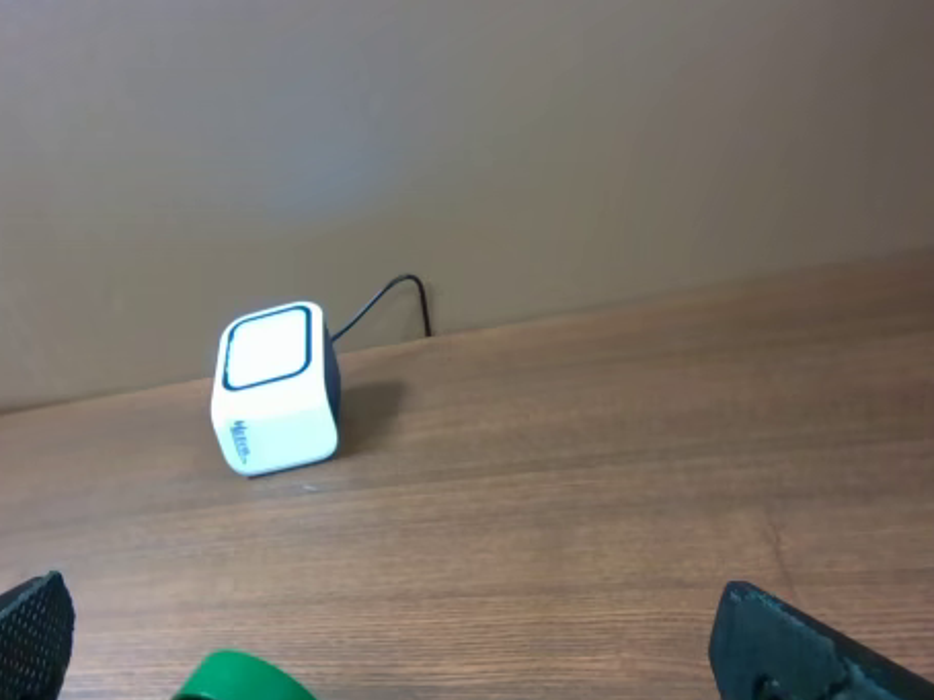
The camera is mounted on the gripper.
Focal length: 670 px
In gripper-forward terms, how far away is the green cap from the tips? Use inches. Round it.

4 in

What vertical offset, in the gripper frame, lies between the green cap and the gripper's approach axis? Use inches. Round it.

Down: 5 in

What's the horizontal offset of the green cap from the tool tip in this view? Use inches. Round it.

Left: 2 in

